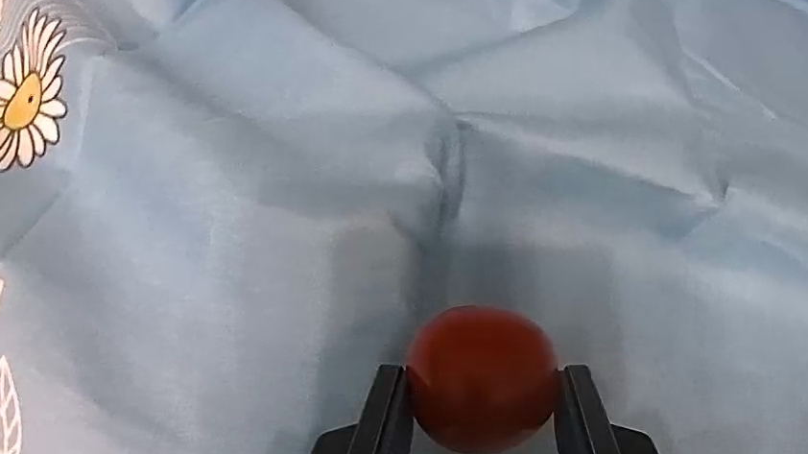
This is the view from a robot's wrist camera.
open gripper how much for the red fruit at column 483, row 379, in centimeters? 2.9 cm
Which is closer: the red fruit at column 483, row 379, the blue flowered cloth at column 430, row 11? the red fruit
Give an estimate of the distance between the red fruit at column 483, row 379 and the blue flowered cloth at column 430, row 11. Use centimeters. 20.0 cm
